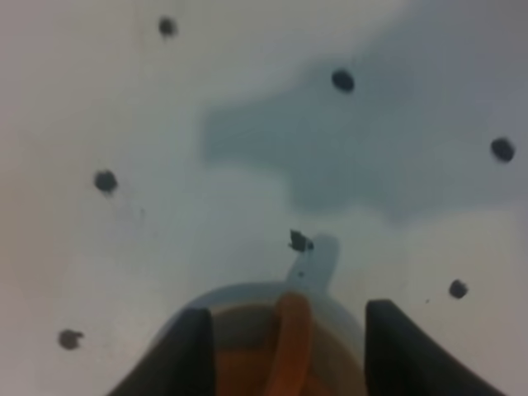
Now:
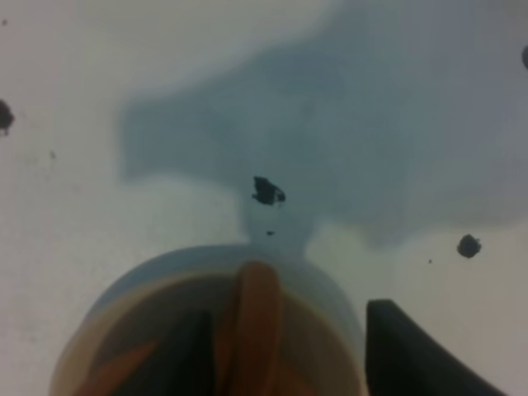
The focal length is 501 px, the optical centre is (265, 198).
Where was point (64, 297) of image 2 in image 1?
[141, 321]
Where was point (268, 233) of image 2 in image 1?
[300, 274]
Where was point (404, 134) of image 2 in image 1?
[404, 199]
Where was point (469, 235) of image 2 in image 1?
[457, 280]
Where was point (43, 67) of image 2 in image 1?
[142, 148]
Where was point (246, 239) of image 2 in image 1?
[283, 278]
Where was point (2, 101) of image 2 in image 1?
[109, 171]
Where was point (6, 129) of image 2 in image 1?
[110, 192]
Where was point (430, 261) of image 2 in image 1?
[427, 301]
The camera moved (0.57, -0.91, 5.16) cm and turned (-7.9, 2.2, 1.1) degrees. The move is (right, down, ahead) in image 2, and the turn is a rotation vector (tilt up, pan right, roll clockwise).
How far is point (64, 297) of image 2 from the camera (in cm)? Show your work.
Match in image 1: (141, 321)
Lens distortion: small
Without the rotation = (141, 321) rotated by (7.9, -2.2, -1.1) degrees = (125, 253)
Shift in x = 125 - 64 = 61 px
Pixels from centre = 125 - 265 = -140 px
Depth = (focal length * move right - pixels from centre * move ahead) / shift = (501 * 0.57 - (-140) * 5.16) / 61 = (285.57 - (-722.4)) / 61 = 1007.97 / 61 = 16.5 cm
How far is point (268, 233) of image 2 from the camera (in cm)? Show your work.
Match in image 1: (300, 274)
Lens distortion: small
Without the rotation = (300, 274) rotated by (7.9, -2.2, -1.1) degrees = (281, 204)
Shift in y = 204 - 233 = -29 px
Pixels from centre = 204 - 198 = 6 px
Depth = (focal length * move down - pixels from centre * move ahead) / shift = (501 * (-0.91) - 6 * 5.16) / (-29) = (-455.91 - 30.96) / (-29) = -486.87 / (-29) = 16.8 cm
